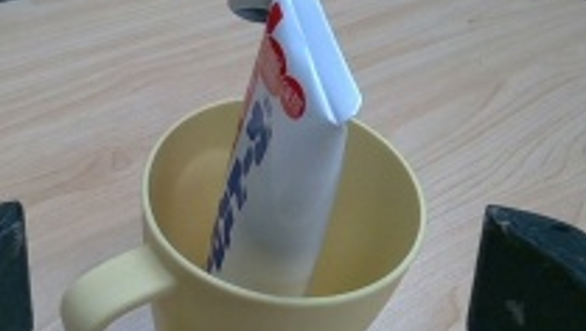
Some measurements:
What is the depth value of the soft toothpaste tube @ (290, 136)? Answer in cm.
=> 14.1 centimeters
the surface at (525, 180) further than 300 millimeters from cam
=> Yep
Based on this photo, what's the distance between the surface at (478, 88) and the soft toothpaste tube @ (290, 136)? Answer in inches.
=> 12.4 inches
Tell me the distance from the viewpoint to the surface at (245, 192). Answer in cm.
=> 16.9 centimeters
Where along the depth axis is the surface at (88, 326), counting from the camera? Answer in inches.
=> 6.3 inches
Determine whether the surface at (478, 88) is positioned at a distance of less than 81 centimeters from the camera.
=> Yep
